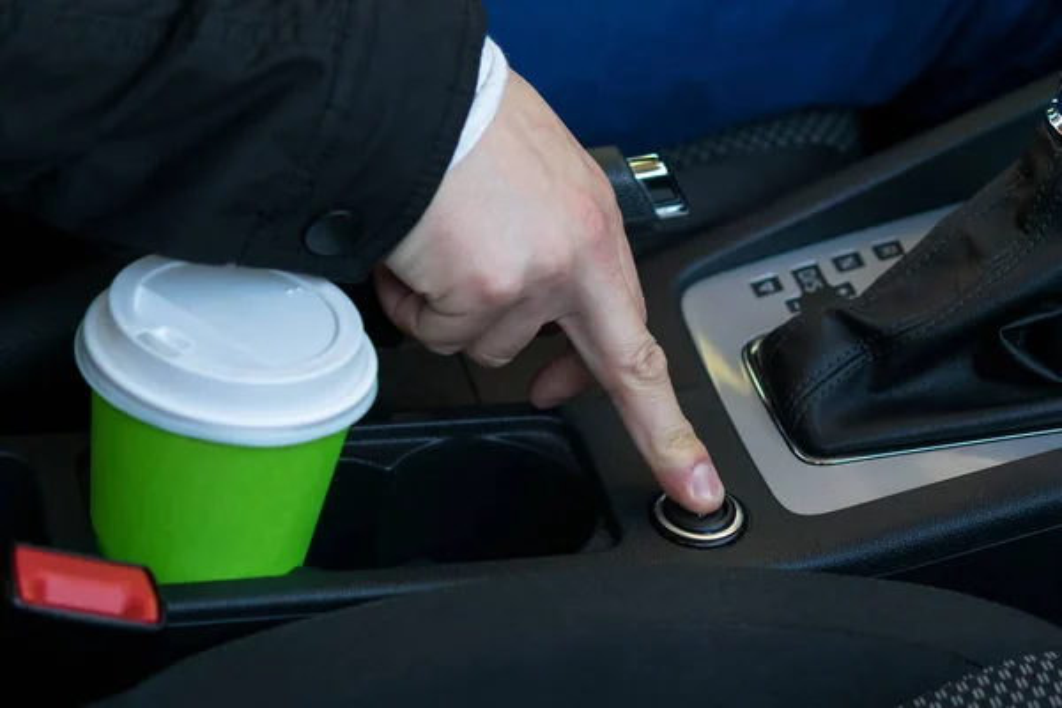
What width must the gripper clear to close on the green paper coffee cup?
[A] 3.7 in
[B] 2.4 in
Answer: A
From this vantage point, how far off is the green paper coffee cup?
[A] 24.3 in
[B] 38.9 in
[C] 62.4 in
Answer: A
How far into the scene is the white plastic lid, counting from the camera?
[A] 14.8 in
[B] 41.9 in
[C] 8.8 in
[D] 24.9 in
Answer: D
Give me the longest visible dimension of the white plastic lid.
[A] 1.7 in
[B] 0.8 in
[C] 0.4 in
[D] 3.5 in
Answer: D
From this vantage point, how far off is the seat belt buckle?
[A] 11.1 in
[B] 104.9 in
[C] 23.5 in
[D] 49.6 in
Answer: C
